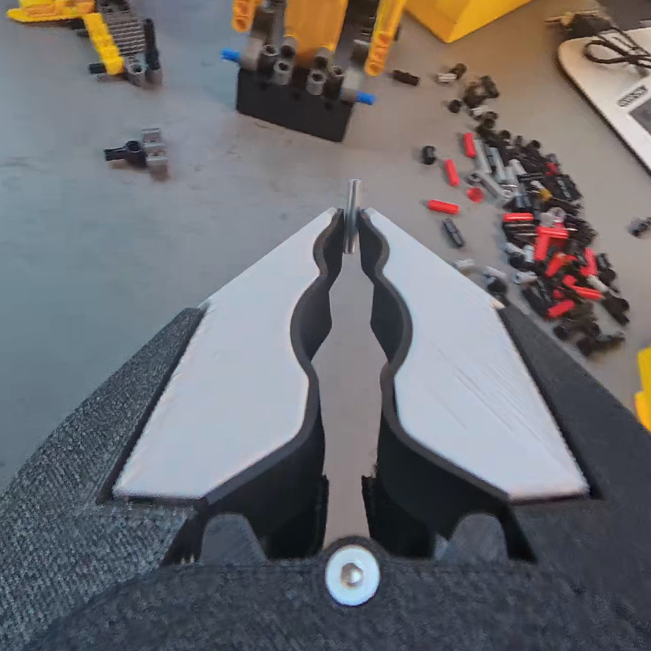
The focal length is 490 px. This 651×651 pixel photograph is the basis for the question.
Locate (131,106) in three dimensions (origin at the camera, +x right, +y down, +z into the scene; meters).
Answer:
(-0.092, -0.107, 0.226)

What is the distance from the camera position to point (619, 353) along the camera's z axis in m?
0.227

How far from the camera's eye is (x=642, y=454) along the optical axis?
69 mm

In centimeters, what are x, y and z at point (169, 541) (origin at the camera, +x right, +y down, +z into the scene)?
(-1.8, 2.5, 6.4)

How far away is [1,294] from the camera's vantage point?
0.185m

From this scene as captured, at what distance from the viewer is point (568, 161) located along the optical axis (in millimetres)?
272

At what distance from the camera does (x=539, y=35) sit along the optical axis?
31.6 cm

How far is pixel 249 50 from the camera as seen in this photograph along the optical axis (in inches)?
8.22

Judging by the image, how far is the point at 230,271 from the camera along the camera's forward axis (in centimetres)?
20.5

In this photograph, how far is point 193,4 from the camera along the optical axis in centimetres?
25.9

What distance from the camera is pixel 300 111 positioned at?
22.7 cm

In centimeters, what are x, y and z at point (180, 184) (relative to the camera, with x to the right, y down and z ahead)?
(-6.4, -6.6, 21.6)
